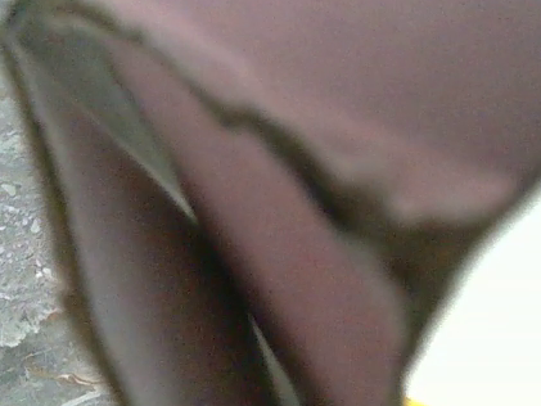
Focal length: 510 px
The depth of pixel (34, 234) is 211 mm.
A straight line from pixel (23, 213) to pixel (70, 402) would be 78 mm long.
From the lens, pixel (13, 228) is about 208 mm away.
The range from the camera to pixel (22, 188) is 211 mm.
